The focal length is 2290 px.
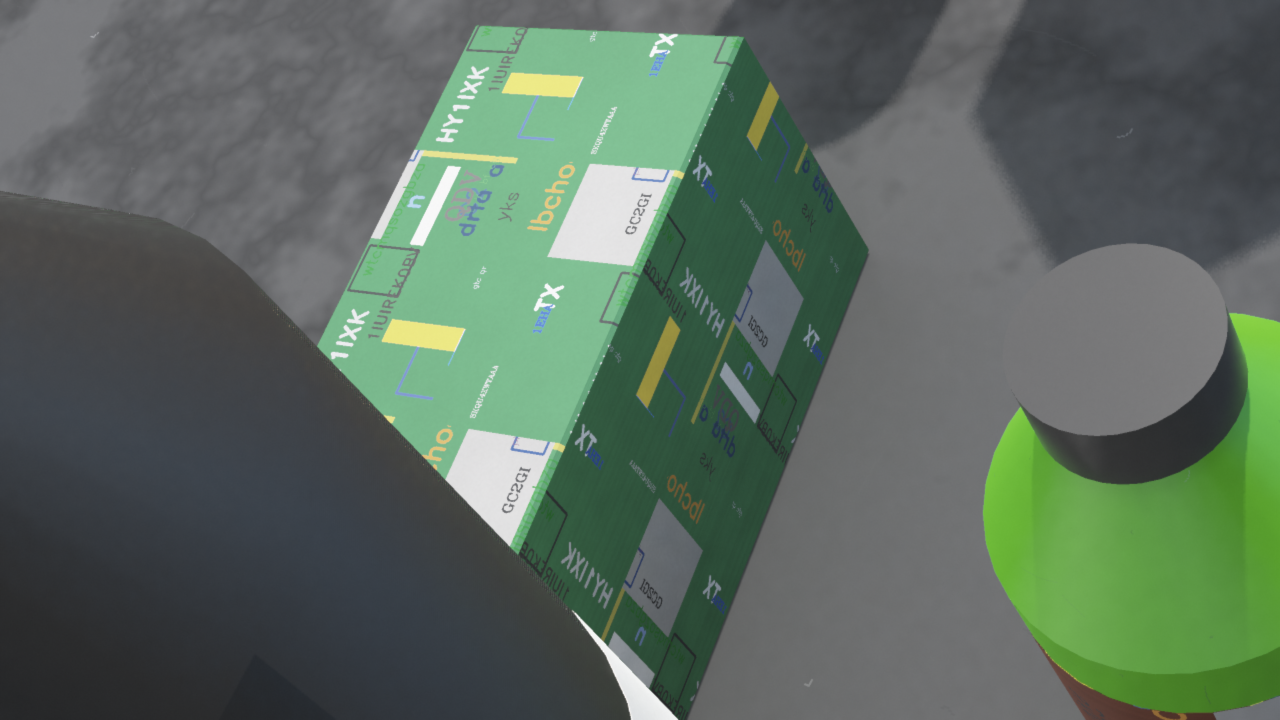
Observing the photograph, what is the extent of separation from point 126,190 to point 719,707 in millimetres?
252

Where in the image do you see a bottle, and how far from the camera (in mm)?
[1143,489], 306 mm

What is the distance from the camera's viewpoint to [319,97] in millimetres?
605

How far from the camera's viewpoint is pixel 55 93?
0.654 metres

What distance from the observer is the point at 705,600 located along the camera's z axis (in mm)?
456

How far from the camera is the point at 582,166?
0.442m

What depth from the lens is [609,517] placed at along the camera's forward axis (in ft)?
1.386

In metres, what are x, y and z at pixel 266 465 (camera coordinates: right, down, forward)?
(-0.034, 0.010, 0.207)

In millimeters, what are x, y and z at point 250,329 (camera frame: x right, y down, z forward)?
(-37, -3, 218)

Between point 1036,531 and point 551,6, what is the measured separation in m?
0.297

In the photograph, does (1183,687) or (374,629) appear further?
(1183,687)

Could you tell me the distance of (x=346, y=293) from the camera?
0.450 m

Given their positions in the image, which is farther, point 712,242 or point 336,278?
point 336,278

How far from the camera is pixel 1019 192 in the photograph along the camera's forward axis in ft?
1.613

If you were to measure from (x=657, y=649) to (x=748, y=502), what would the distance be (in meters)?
0.041

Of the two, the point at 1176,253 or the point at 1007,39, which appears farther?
the point at 1007,39

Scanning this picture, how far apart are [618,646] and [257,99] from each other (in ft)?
0.799

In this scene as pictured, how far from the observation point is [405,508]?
0.754 ft
